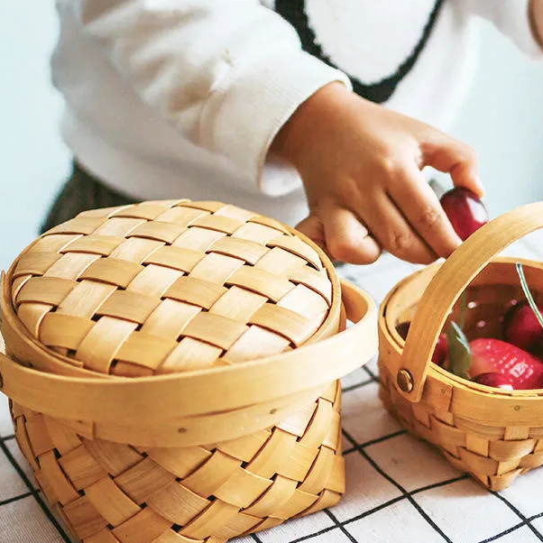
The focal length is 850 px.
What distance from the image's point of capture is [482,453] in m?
0.52

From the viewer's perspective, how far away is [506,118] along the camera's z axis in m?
1.46

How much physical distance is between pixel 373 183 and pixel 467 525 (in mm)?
227

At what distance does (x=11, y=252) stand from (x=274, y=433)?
36.5 inches

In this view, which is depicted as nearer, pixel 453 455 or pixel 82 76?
pixel 453 455

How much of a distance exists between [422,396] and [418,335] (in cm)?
5

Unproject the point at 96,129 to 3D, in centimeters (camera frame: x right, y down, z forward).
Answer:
(-16, -13, 80)

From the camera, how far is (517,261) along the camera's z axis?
0.60 m

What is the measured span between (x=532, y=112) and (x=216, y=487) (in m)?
1.18

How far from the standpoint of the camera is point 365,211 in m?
0.58

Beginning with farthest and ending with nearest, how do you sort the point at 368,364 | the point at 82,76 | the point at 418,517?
the point at 82,76, the point at 368,364, the point at 418,517

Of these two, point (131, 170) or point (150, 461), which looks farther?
point (131, 170)

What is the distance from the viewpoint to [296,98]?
1.97 ft

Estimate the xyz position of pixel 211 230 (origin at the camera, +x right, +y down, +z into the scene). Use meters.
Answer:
(-0.04, -0.02, 0.50)

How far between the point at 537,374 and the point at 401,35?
37 centimetres

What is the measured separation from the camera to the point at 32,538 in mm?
520

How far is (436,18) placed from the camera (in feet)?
2.66

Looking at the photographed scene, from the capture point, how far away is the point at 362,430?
0.59 meters

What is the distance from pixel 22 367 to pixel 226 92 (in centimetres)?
27

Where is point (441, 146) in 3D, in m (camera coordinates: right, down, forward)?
(0.12, -0.09, 0.58)

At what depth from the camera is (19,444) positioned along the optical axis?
21.1 inches

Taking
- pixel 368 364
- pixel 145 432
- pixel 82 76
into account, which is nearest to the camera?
pixel 145 432

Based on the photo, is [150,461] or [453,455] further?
[453,455]
